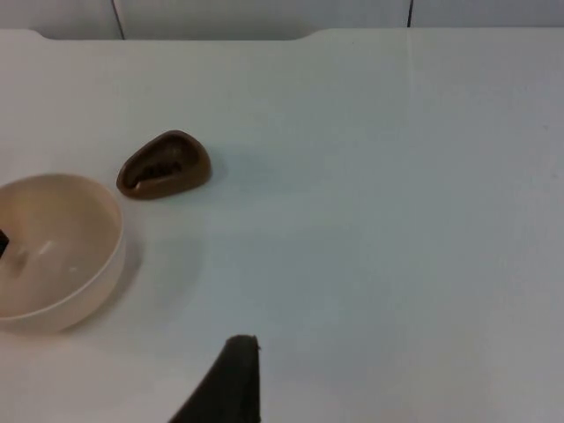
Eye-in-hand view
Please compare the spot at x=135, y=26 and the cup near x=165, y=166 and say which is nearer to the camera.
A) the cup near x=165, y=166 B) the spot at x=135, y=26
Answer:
A)
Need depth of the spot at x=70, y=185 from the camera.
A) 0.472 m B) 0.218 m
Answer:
A)
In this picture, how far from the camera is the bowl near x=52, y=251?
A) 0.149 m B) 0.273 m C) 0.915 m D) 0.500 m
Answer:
D)
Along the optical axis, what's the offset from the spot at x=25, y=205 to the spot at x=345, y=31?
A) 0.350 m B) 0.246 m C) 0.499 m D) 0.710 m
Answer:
B)
